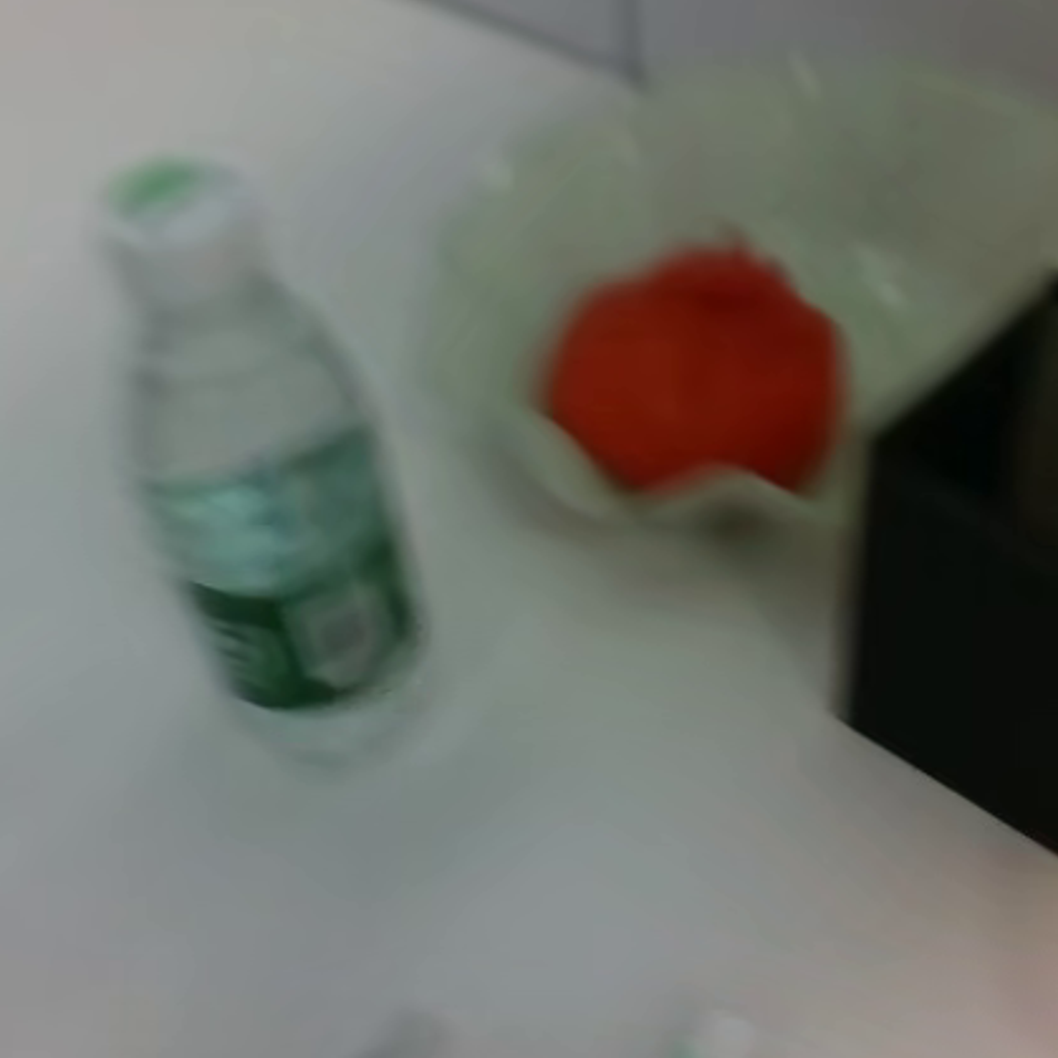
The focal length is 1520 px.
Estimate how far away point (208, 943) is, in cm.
39.2
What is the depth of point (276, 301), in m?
0.333
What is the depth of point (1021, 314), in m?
0.350
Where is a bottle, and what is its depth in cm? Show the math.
Pixel: (268, 501)
Edge pixels: (136, 493), (372, 427)
Size in the image = √((372 − 136)² + (493 − 427)²) = 245 px
True size ≈ 5.7 cm
Distance = focal length × true size ÷ size in the image = 1520 × 5.7 ÷ 245 = 35.4 cm
